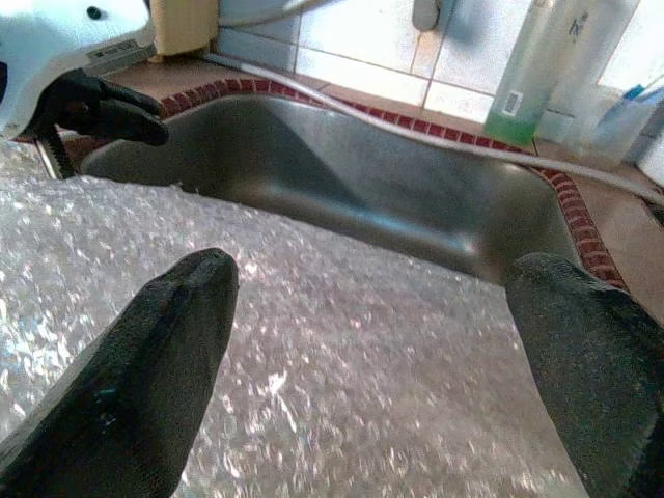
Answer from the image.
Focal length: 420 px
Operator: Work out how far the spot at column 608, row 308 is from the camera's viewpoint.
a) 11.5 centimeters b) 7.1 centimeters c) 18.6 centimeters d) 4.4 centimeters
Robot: b)
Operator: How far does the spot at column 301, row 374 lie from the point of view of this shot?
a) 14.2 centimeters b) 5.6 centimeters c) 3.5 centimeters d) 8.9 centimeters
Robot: a)
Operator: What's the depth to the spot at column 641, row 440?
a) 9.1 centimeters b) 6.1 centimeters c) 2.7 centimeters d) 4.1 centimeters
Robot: b)
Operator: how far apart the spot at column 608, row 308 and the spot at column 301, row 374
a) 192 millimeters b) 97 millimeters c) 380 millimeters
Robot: b)
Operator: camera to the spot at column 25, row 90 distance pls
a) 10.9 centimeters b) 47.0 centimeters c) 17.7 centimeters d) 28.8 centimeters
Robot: c)
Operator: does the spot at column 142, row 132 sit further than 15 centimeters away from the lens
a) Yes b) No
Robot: a)
